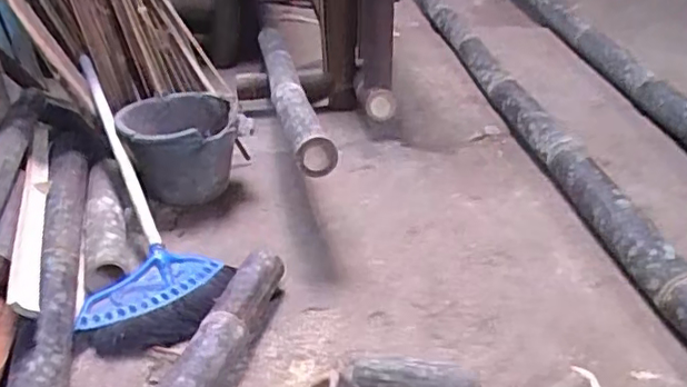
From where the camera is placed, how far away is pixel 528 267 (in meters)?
1.101

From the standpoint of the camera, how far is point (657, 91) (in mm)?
1593

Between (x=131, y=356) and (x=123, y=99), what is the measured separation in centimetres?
67.7

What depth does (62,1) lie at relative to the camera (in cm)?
132.7

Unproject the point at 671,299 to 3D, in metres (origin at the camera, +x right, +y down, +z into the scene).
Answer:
(0.461, 0.149, 0.925)

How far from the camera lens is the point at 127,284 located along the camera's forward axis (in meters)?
1.018

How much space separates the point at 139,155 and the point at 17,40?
0.484 m

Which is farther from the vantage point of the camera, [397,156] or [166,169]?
[397,156]

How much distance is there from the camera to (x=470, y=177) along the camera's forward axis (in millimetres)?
1389

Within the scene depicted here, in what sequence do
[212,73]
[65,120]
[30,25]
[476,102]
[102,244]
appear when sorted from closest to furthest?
[102,244], [30,25], [65,120], [212,73], [476,102]

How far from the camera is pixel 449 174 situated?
145.5 centimetres

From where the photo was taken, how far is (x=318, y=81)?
69.10 inches

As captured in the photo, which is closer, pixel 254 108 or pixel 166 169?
pixel 166 169

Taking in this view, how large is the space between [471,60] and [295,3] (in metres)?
1.057

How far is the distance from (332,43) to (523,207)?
2.490ft

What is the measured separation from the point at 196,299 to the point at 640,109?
112.5 centimetres

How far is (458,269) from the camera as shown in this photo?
1118mm

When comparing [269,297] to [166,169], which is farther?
[166,169]

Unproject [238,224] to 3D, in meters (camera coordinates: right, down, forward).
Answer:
(-0.199, 0.058, 1.245)

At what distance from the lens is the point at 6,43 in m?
1.465

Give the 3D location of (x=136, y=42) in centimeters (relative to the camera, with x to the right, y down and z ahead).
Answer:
(-43.0, -31.2, 136.6)

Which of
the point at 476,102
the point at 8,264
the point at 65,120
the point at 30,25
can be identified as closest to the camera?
the point at 8,264

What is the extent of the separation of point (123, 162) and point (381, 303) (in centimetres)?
55.4
